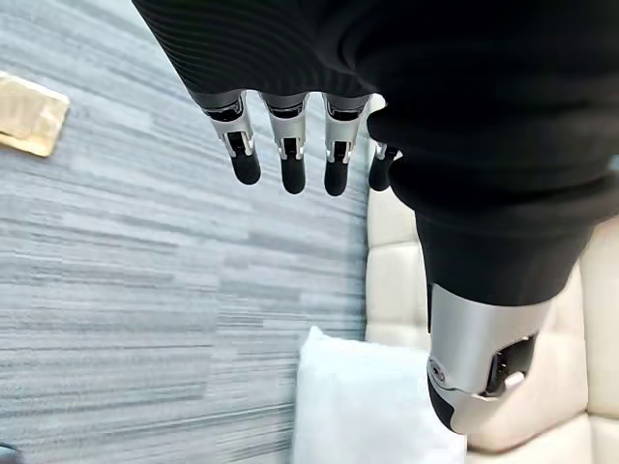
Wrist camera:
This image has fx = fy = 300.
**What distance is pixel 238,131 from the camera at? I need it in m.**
Depth: 0.141 m.

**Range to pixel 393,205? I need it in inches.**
That's 31.3 in.

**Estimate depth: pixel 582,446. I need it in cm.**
It's roughly 76.2 cm from the lens.

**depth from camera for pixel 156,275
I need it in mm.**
About 567 mm.

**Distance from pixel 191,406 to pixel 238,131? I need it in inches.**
Roughly 23.6 in.

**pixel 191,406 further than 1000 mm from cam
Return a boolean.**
false

